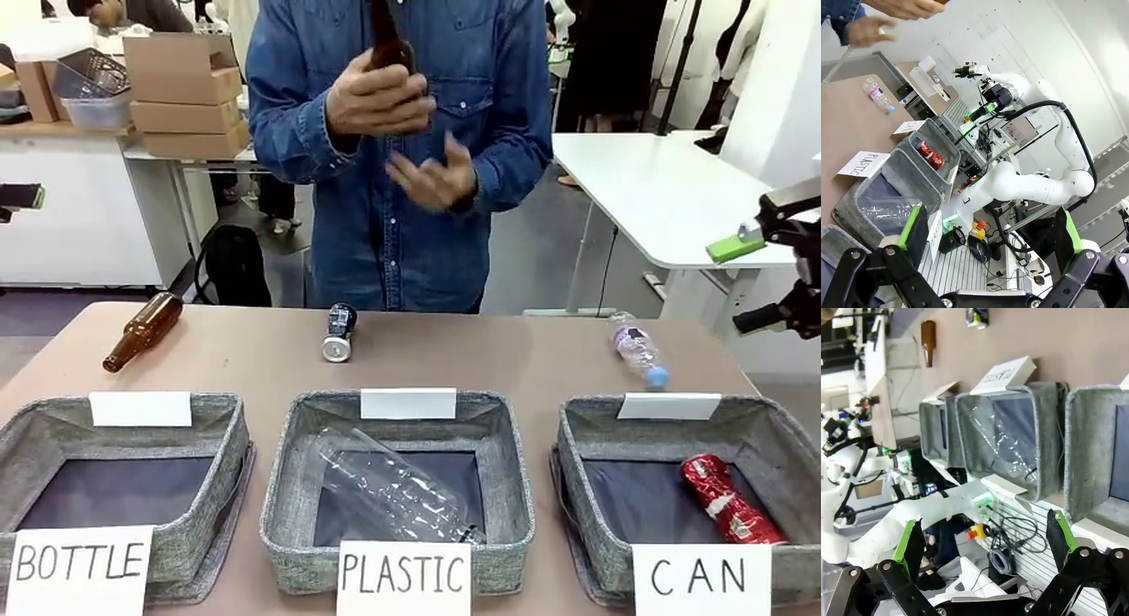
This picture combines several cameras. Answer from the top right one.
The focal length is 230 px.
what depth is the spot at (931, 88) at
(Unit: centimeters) About 204.0 cm from the camera.
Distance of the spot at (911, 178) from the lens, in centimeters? I'd estimate 70.6 cm.
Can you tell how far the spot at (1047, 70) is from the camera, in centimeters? It's about 339.4 cm away.
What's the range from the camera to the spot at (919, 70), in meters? Its depth is about 1.935 m.
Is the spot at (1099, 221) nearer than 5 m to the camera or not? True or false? True
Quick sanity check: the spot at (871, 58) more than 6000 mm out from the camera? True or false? False
